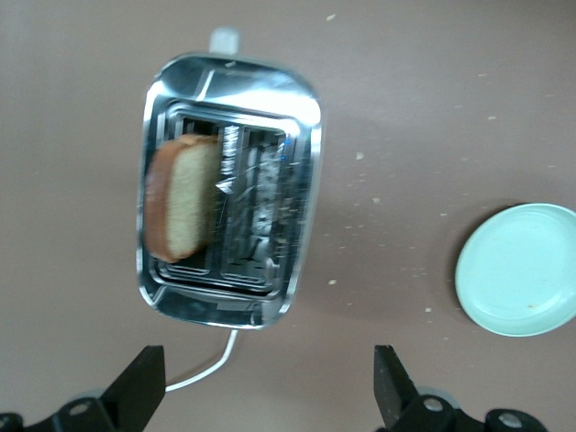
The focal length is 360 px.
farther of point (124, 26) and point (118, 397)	point (124, 26)
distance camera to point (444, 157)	0.481 m
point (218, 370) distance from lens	0.561 m
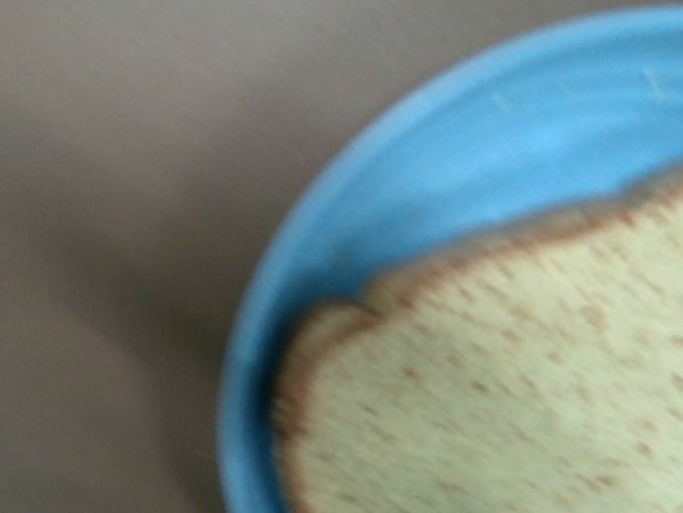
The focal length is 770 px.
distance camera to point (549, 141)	0.193 m
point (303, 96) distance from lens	0.191 m
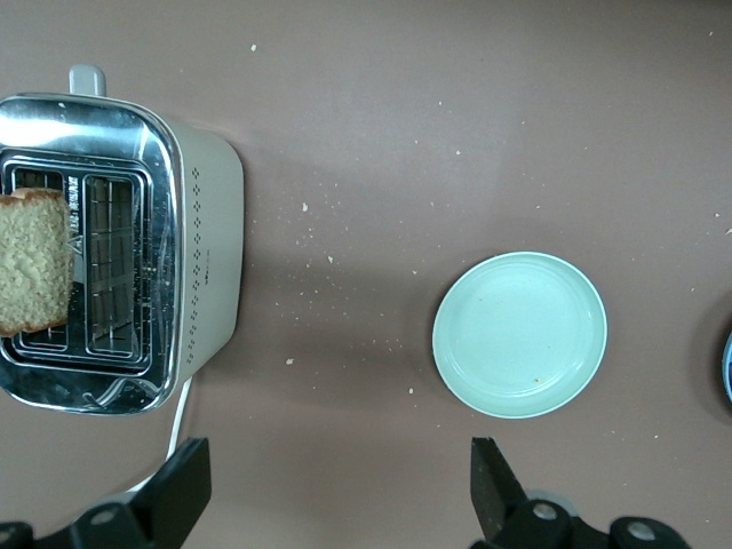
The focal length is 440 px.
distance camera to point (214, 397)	0.549 m
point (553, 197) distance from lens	0.498 m
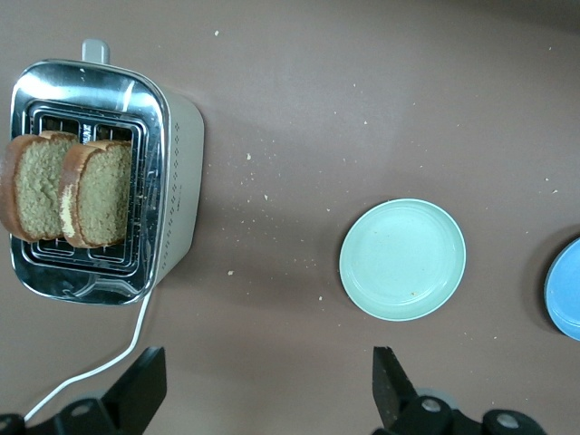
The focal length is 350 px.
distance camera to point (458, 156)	0.537 m
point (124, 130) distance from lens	0.361 m
